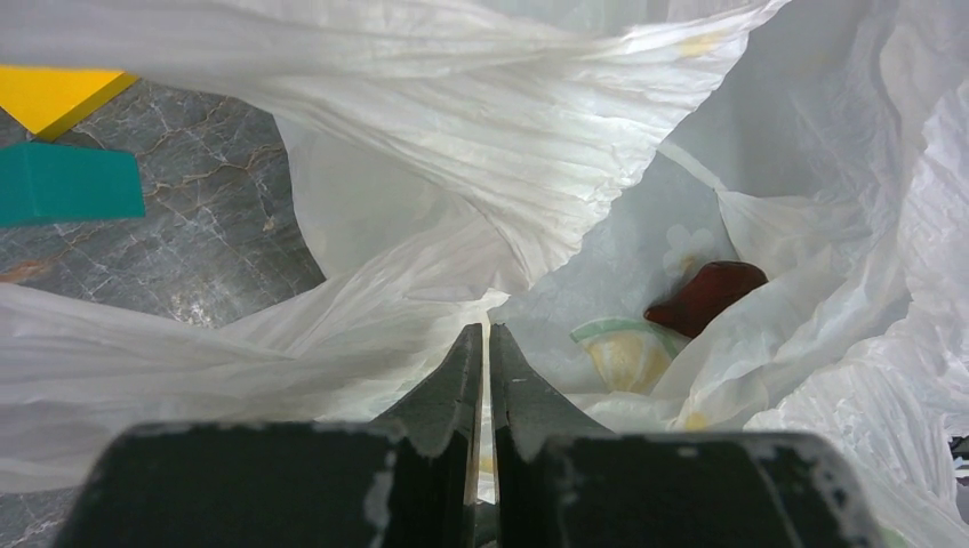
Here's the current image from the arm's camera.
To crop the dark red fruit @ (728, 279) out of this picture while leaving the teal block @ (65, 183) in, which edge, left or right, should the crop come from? Right
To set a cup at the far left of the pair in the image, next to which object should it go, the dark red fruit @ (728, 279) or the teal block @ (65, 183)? The teal block
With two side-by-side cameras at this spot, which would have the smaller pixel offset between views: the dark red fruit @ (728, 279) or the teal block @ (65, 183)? The dark red fruit
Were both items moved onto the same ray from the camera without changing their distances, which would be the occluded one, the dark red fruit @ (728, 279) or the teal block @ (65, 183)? The dark red fruit
